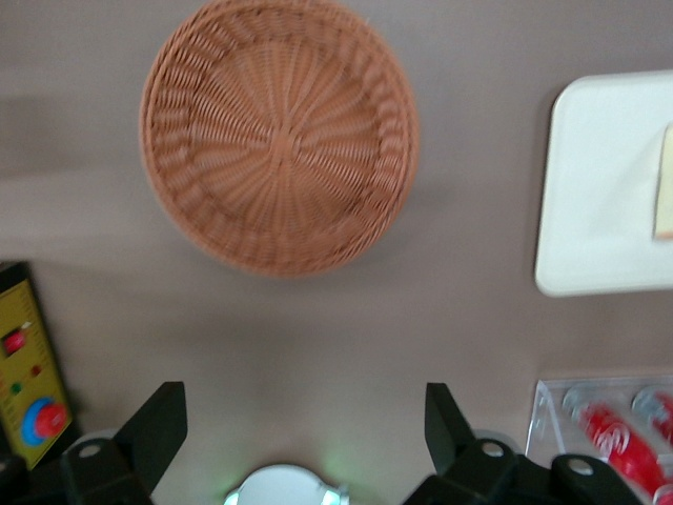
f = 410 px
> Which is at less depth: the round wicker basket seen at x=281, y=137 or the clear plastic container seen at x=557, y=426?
The round wicker basket
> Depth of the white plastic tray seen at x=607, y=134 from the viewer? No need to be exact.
Roughly 479 millimeters
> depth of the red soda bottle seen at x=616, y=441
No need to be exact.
Roughly 510 millimeters
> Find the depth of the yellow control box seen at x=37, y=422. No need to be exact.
Roughly 523 millimeters
